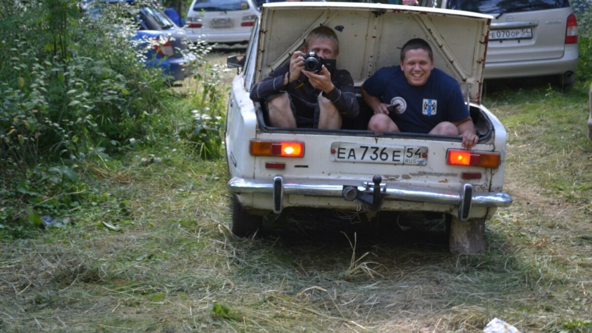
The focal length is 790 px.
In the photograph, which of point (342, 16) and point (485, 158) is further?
point (342, 16)

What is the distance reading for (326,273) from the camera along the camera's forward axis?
4.92 m

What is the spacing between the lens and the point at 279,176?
4.84 metres

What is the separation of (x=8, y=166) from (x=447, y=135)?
353cm

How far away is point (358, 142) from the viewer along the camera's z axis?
4.91 meters

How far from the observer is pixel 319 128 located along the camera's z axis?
5.17 m

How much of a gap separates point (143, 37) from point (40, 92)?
331 centimetres

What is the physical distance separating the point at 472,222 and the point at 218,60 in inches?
469

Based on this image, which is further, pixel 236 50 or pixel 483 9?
pixel 236 50

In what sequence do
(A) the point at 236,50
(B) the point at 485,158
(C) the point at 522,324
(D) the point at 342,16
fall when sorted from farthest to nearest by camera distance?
(A) the point at 236,50 → (D) the point at 342,16 → (B) the point at 485,158 → (C) the point at 522,324

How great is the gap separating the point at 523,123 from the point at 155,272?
20.6 feet

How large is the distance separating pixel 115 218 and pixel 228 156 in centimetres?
98

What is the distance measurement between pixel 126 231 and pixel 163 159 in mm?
1928

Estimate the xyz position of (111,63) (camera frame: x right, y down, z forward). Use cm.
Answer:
(-205, -114, 872)

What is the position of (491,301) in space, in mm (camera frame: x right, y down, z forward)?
(1113, 769, 4477)

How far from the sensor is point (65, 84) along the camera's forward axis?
24.0 feet

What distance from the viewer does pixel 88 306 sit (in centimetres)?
425

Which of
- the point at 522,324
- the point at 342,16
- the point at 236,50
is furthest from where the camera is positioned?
the point at 236,50

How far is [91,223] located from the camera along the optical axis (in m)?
5.73

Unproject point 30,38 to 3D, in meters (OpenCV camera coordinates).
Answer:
(-2.53, -1.22, 7.48)

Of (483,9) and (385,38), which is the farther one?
(483,9)

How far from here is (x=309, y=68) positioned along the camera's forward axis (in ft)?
16.9

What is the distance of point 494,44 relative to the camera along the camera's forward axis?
10852mm
